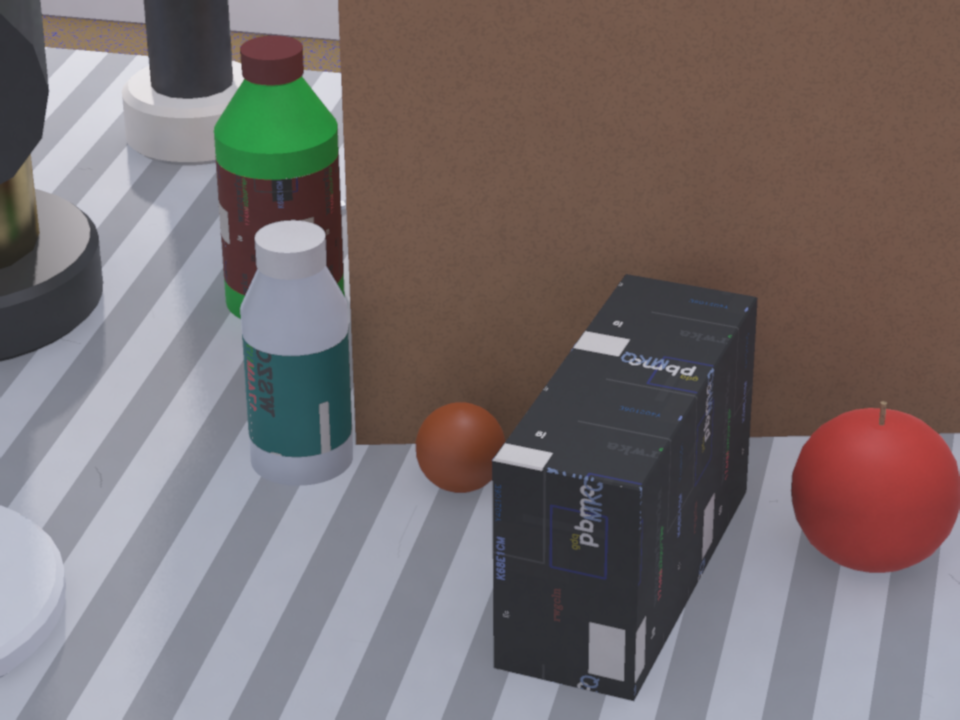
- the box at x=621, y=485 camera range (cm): 88
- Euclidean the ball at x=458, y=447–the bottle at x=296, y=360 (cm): 8
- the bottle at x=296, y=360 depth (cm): 103
